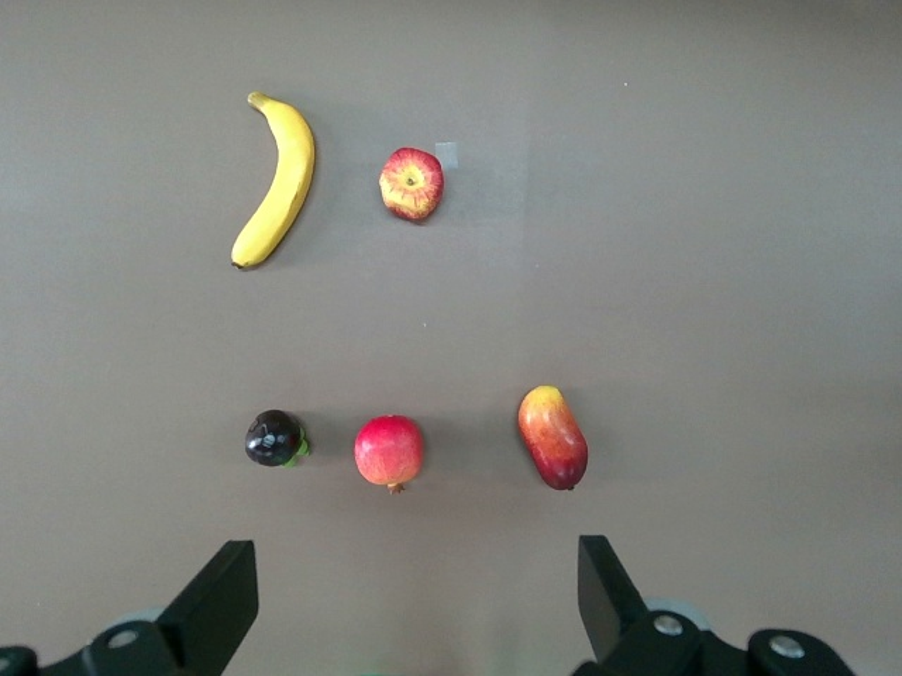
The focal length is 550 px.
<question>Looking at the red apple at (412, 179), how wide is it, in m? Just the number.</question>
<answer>0.066</answer>
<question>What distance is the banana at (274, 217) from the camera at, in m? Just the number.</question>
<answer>0.591</answer>
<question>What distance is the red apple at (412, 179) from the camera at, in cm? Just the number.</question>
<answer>56.4</answer>
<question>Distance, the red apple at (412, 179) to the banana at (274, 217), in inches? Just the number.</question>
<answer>6.2</answer>
